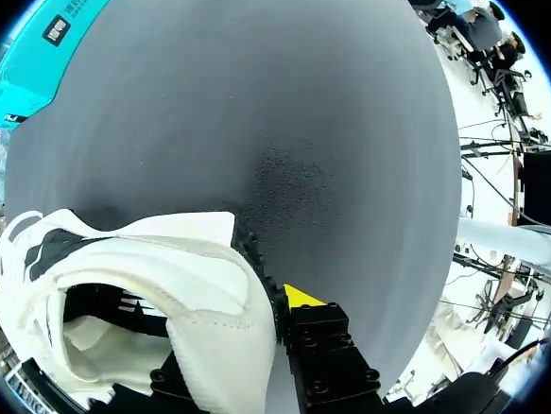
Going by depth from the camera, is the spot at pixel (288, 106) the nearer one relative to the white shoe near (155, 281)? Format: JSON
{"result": false}

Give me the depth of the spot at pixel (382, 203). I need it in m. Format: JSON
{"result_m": 0.199}

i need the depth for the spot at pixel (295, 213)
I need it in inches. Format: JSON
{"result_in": 7.4}

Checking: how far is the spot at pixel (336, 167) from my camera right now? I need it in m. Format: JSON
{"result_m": 0.190}

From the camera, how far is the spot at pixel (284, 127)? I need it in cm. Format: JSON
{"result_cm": 18.0}

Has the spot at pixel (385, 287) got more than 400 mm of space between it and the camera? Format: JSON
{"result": false}

